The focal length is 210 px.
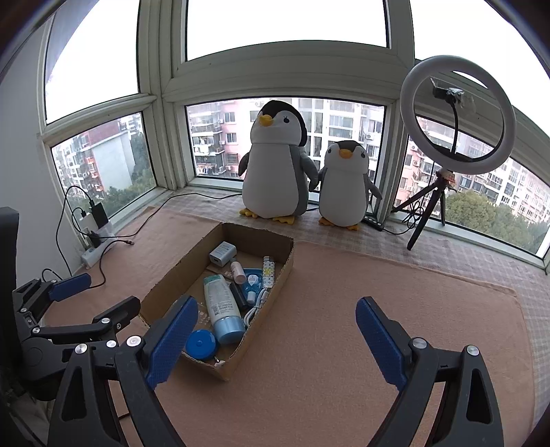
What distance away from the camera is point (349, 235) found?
1.644ft

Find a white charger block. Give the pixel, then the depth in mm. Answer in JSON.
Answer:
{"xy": [223, 253], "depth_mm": 409}

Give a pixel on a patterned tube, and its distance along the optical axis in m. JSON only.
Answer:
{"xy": [267, 272], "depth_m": 0.384}

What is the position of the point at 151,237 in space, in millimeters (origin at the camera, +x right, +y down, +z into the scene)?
(-337, -4, 506)

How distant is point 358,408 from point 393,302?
20.4 cm

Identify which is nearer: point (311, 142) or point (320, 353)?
point (320, 353)

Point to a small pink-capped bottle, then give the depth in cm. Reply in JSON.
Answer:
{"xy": [237, 270], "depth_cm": 36.0}

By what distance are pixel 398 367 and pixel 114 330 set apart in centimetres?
17.2

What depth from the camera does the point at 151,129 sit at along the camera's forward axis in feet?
1.896

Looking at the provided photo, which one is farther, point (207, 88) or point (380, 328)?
point (207, 88)

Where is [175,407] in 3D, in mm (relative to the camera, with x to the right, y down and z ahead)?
(-139, 234, 201)

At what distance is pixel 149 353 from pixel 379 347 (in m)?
0.097

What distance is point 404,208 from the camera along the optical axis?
536 mm

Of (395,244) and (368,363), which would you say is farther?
(395,244)

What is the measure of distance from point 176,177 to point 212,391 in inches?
28.48

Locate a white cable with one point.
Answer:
(256, 308)

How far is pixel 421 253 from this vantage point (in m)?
0.439

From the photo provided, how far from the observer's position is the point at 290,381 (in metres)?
0.244

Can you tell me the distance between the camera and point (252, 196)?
538mm

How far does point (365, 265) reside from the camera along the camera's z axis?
1.361 ft

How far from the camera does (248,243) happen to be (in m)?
0.437
